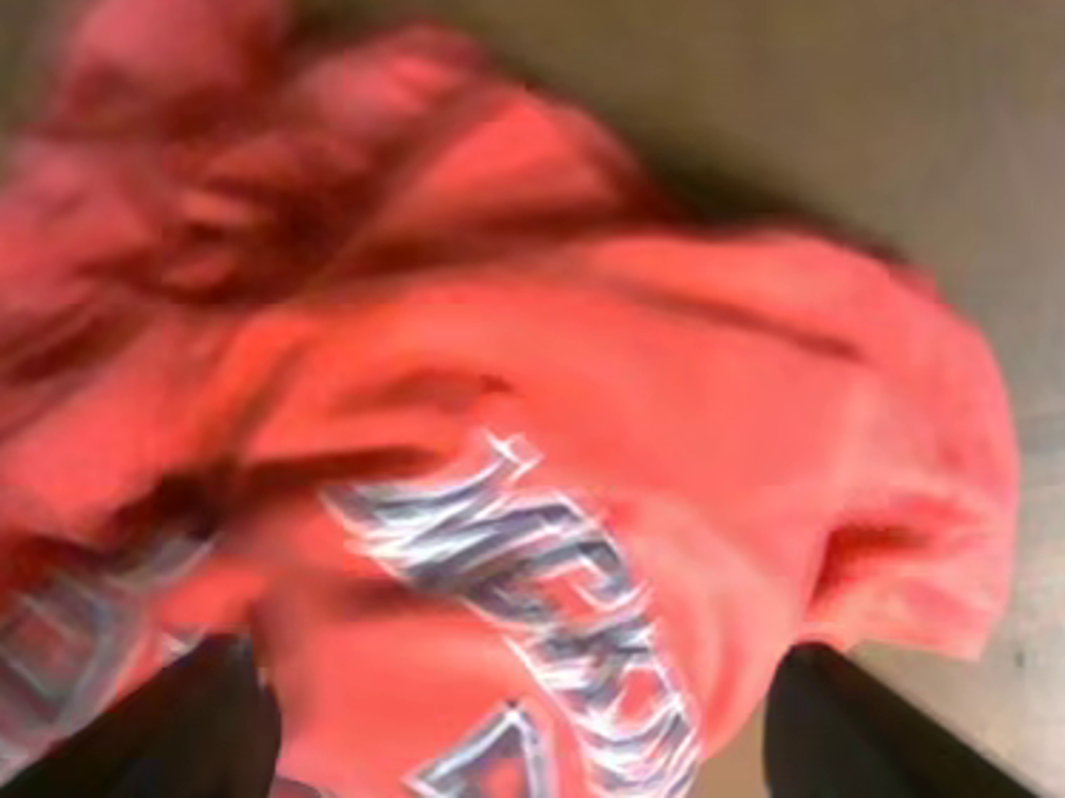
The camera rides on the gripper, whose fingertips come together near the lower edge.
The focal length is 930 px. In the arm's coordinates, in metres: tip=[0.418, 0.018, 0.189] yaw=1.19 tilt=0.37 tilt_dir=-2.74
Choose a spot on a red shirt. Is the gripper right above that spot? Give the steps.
Red shirt: pixel (376, 478)
Where the gripper would land: (663, 512)
Offset right in the picture ~ -0.062 m
Offset up in the picture ~ 0.009 m
Picture right, in the arm's axes = (cos(yaw), sin(yaw)) = (cos(1.19), sin(1.19)) = (0.372, 0.928)
Picture up, in the arm's axes = (-sin(yaw), cos(yaw)) = (-0.928, 0.372)
Move = offset right * picture right + offset up * picture up = -0.062 * (0.372, 0.928) + 0.009 * (-0.928, 0.372) = (-0.031, -0.054) m
New position = tip + move = (0.418, 0.018) + (-0.031, -0.054) = (0.387, -0.036) m
Distance to move = sqrt((-0.031)**2 + (-0.054)**2) = 0.062 m
Lined up (within 0.02 m)? 0.062 >= 0.02, so no
